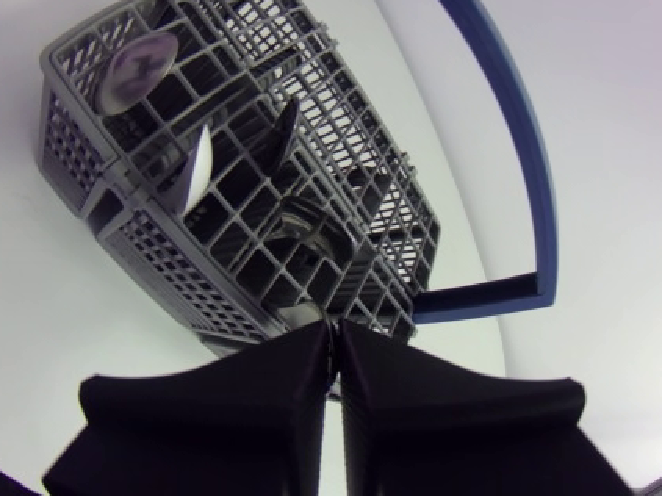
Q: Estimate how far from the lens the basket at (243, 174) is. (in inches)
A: about 5.4 in
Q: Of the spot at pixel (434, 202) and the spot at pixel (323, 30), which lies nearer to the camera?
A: the spot at pixel (323, 30)
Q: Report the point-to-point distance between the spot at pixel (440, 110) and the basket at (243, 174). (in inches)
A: about 20.7 in
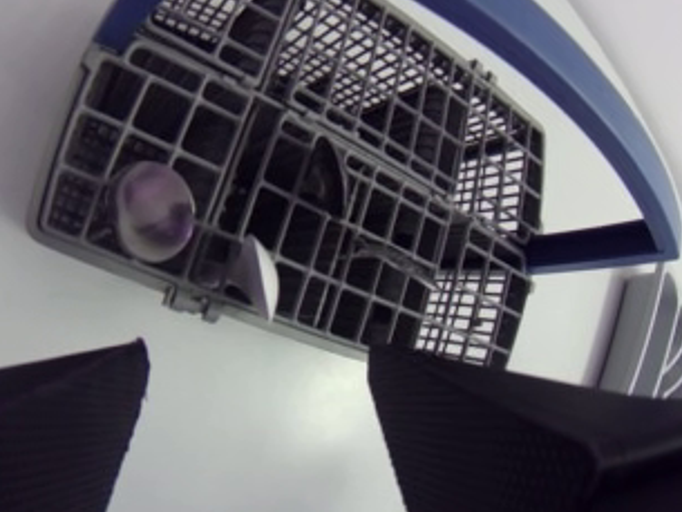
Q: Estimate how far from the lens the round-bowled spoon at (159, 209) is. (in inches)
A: about 5.1 in
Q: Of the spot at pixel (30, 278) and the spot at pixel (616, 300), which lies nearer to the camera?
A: the spot at pixel (30, 278)
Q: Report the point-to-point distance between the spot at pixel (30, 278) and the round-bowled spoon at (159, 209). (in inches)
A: about 5.8 in
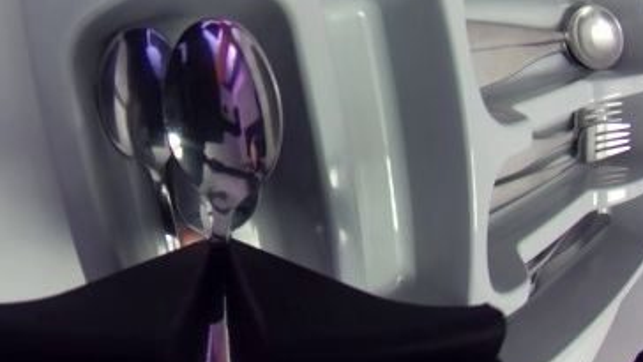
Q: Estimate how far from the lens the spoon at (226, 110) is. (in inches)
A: about 3.2 in
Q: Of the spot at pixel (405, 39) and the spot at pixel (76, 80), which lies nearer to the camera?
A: the spot at pixel (76, 80)
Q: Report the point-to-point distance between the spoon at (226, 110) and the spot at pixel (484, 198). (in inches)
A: about 3.7 in
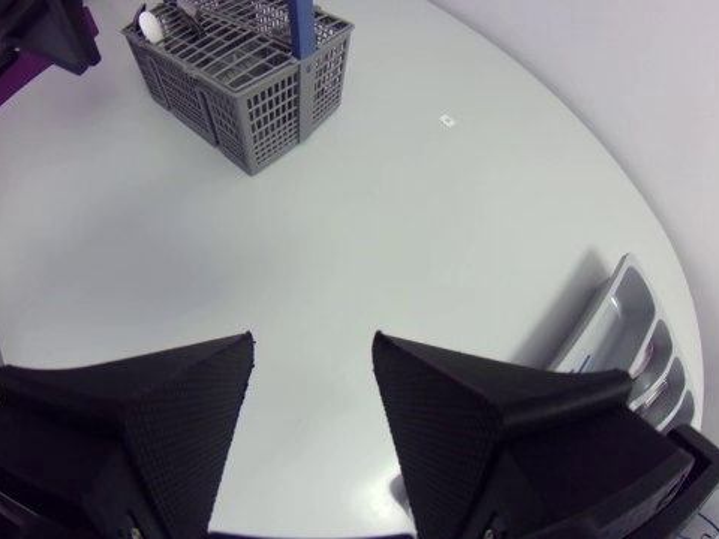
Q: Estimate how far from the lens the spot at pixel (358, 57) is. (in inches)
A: about 16.2 in
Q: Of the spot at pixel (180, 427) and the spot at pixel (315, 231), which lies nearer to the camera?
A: the spot at pixel (180, 427)
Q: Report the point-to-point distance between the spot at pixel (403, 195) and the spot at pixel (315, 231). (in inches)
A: about 3.9 in
